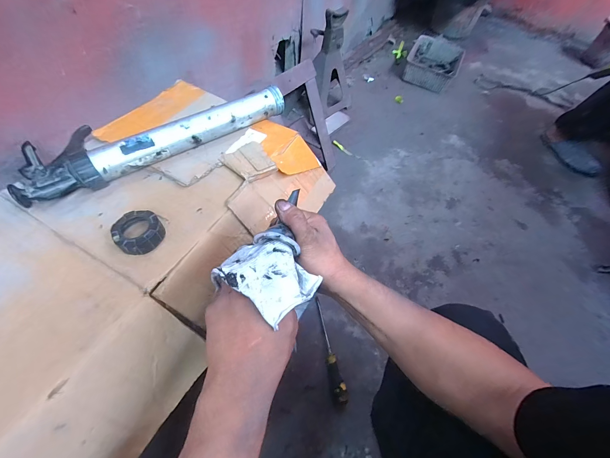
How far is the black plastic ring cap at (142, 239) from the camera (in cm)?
41.1
